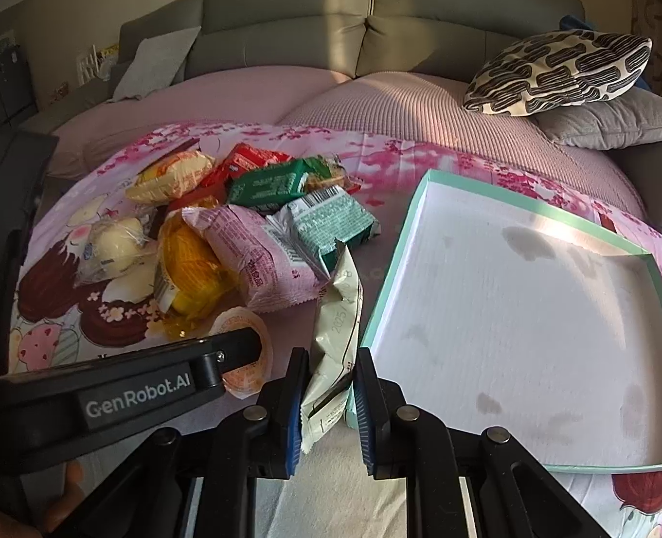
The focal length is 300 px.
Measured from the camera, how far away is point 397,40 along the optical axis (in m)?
0.721

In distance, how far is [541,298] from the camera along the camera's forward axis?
19.5 cm

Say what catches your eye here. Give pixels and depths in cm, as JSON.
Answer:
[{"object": "cream sachet", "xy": [335, 323], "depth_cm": 11.2}]

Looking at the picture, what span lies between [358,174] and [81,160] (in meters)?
1.067

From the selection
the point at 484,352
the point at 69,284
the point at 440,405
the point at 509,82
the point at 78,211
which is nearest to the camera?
the point at 440,405

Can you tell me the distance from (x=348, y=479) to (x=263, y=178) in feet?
0.736

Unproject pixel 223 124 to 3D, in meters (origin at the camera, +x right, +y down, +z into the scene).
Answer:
(-0.184, -0.251, 0.453)

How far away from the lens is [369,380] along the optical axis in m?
0.094

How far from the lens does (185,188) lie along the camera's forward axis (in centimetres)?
26.8

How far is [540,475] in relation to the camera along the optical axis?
0.150 ft

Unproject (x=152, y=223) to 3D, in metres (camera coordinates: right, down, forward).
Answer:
(-0.186, -0.049, 0.271)

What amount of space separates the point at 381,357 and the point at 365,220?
0.105 m

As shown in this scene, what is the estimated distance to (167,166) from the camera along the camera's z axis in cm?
23.6

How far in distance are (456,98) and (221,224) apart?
1.811 ft

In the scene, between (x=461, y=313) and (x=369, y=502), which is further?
(x=461, y=313)

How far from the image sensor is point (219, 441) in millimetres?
63

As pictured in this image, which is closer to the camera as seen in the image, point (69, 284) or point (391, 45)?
point (69, 284)

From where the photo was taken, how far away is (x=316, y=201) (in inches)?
8.92
